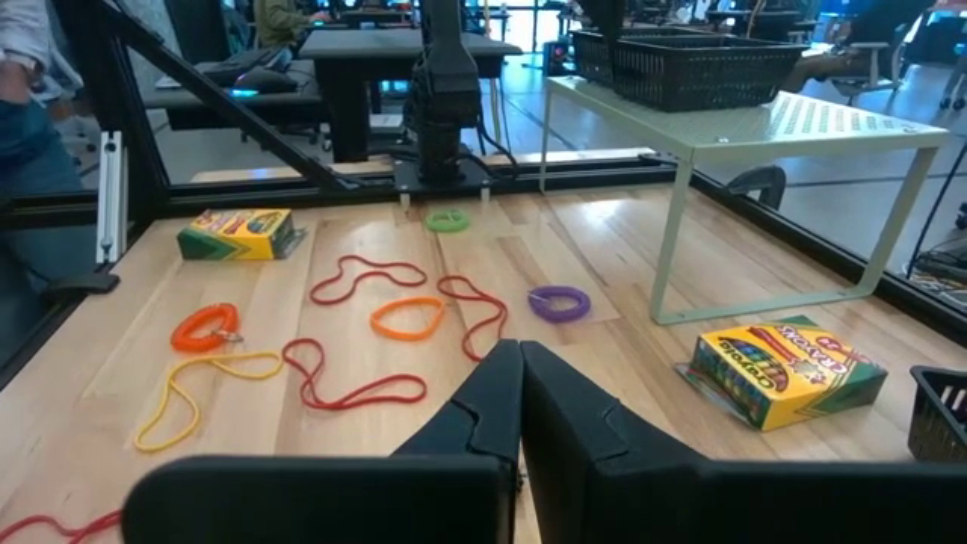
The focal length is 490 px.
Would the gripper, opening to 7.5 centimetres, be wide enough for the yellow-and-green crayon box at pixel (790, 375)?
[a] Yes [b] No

b

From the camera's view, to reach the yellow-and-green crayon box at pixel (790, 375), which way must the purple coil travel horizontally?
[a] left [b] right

b

